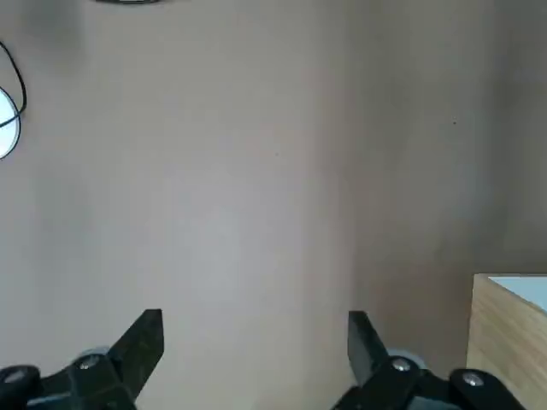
I'd like to know the distance between the surface at [285, 237] and the surface at [308, 202]. 76 mm.
I need to know: is the surface at [308, 202] over 360 mm from the camera? Yes.
Range to the surface at [38, 100]? 570 mm.
